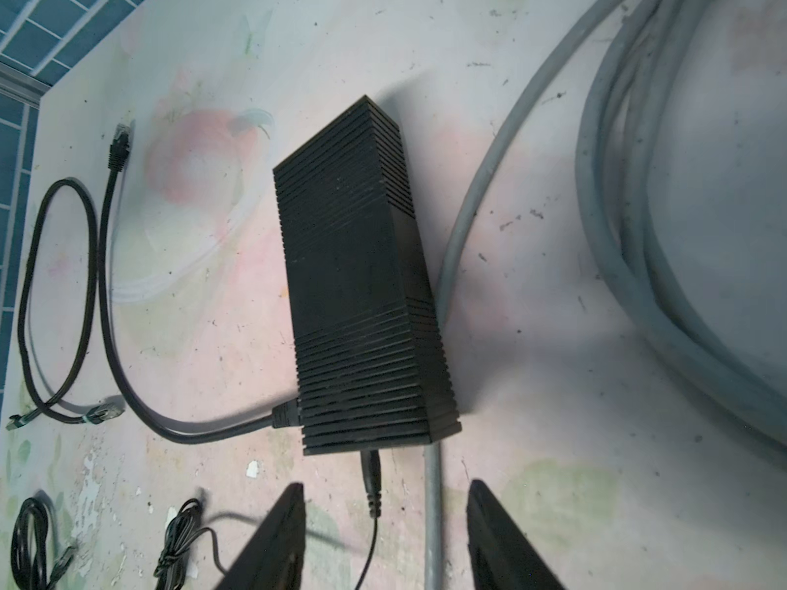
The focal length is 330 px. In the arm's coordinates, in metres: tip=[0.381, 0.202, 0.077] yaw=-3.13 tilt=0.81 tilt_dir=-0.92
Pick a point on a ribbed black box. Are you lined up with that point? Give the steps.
Ribbed black box: at (377, 396)
Spot straight below the gripper: (451, 450)
Gap right in the image: about -0.017 m
Gap up in the image: about 0.023 m
Image right, in the arm's axes = (cos(yaw), sin(yaw)) = (cos(-3.13), sin(-3.13)) = (-1.000, -0.012)
Image up, in the arm's axes = (-sin(yaw), cos(yaw)) = (0.012, -1.000)
Move = gap right * image right + gap up * image up = -0.017 * (-1.000, -0.012) + 0.023 * (0.012, -1.000) = (0.017, -0.023) m
Goal = tip + move = (0.381, 0.202) + (0.017, -0.023) = (0.398, 0.179) m
Length of the move = sqrt(0.017^2 + (-0.023)^2) = 0.029 m
Lined up (within 0.02 m)? 0.029 >= 0.02, so no
